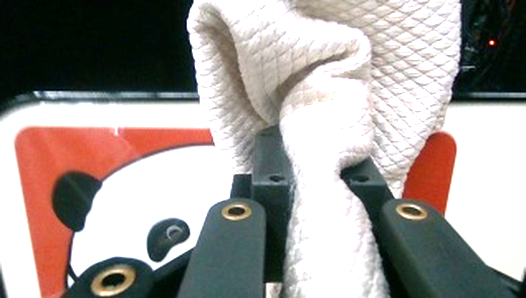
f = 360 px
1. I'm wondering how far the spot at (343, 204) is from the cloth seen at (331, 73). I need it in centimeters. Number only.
3.2
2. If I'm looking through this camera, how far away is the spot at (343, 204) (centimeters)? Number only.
7.3
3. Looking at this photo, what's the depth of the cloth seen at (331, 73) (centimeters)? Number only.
8.6
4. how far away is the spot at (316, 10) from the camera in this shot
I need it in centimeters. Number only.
8.2
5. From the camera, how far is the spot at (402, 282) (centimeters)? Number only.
6.3
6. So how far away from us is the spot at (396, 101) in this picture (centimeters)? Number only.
9.4
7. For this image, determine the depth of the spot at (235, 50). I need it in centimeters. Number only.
8.7
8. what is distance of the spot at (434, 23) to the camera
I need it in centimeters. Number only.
8.4
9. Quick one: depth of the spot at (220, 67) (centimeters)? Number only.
8.8
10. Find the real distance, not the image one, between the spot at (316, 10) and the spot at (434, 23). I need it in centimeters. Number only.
2.9
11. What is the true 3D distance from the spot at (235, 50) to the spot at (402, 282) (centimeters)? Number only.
6.1
